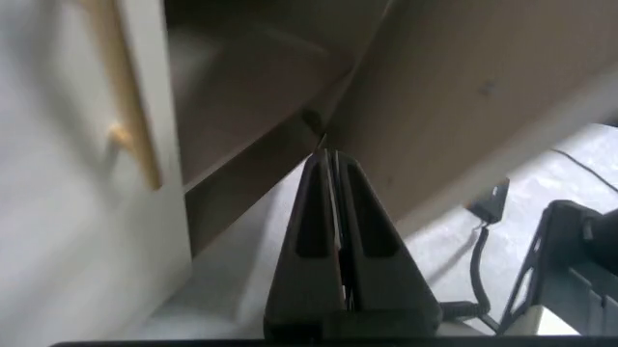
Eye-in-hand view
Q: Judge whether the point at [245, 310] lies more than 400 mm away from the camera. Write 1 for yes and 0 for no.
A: 1
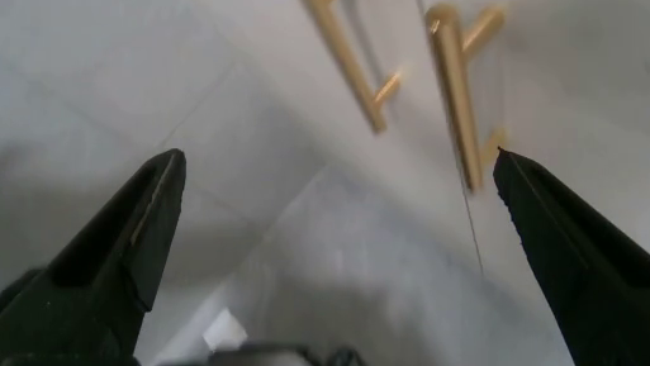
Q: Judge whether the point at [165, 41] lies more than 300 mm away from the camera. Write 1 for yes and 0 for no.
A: 1
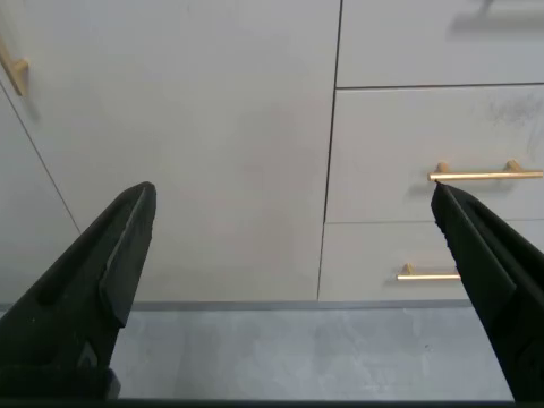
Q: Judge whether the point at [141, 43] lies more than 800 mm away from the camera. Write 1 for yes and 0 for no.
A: 0
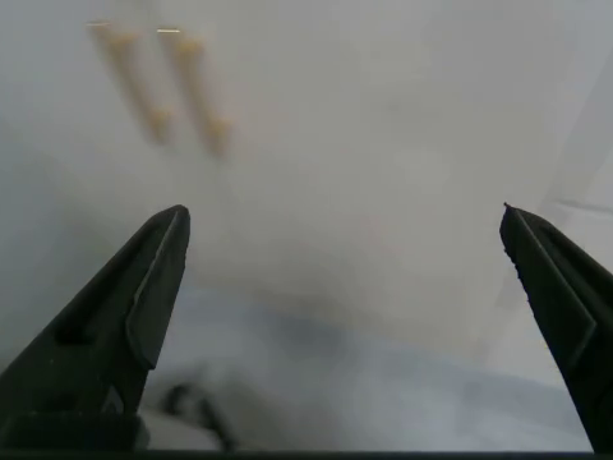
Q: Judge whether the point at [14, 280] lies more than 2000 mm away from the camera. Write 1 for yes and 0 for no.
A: 0
